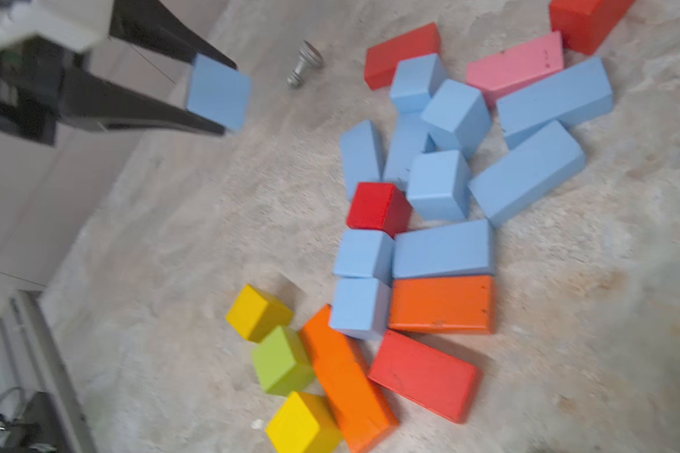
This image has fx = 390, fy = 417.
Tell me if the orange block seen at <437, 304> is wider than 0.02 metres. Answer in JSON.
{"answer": true}

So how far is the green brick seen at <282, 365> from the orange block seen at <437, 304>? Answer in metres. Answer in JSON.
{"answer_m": 0.106}

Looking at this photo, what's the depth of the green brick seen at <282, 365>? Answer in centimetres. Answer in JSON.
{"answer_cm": 25.1}

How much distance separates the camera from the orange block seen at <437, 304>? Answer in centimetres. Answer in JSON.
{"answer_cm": 23.1}

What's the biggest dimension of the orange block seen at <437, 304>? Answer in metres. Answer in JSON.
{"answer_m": 0.064}

